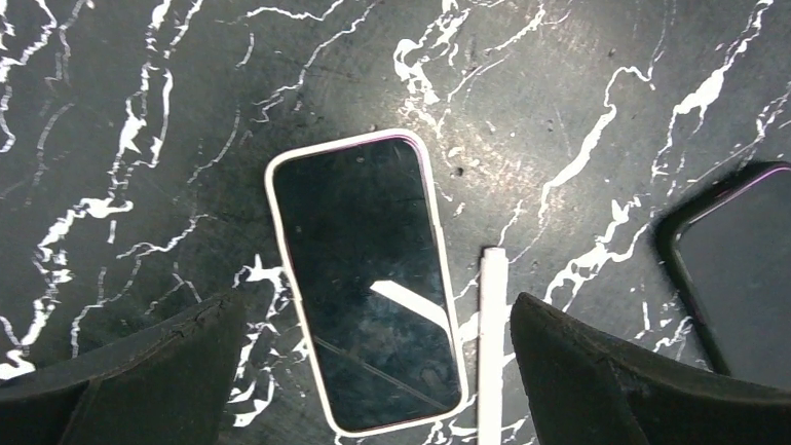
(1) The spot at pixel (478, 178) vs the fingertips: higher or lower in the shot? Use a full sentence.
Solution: In the shot, the spot at pixel (478, 178) appears higher than the fingertips.
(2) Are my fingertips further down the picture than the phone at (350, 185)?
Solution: Yes.
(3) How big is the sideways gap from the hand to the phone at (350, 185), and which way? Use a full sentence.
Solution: Measured sideways from the fingers, the position of the phone at (350, 185) is 1.3 centimetres to the left.
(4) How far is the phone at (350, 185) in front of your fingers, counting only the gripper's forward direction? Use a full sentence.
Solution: Ignoring sideways offset, the phone at (350, 185) is ahead of the fingertips along the gripper's axis by 7.1 centimetres.
